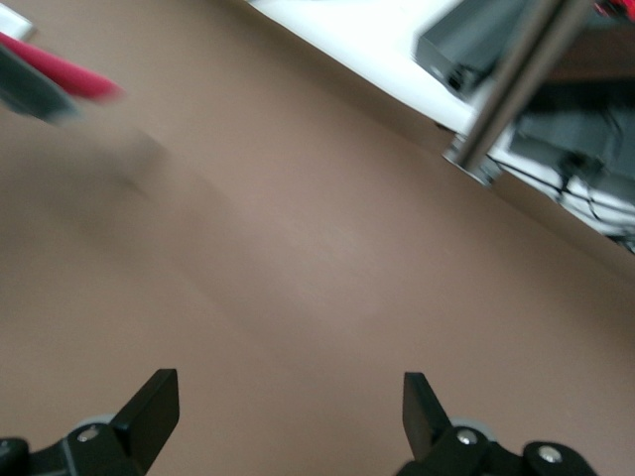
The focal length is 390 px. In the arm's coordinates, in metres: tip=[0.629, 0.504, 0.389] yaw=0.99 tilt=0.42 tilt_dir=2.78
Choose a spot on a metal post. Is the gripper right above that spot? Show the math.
Metal post: pixel (515, 79)
Where the gripper would land: (338, 363)
Gap right in the image ≈ 0.206 m
Gap up in the image ≈ 0.284 m
Image right, in the arm's axes = (cos(yaw), sin(yaw)) = (cos(0.99), sin(0.99)) = (0.549, 0.836)
Image up, in the arm's axes = (-sin(yaw), cos(yaw)) = (-0.836, 0.549)
Move = gap right × image right + gap up × image up = 0.206 × (0.549, 0.836) + 0.284 × (-0.836, 0.549) = (-0.124, 0.328) m
New position = tip + move = (0.629, 0.504) + (-0.124, 0.328) = (0.505, 0.832) m
Length of the move = √((-0.124)² + 0.328²) = 0.351 m
Lined up (within 0.02 m)? 0.351 ≥ 0.02, so no
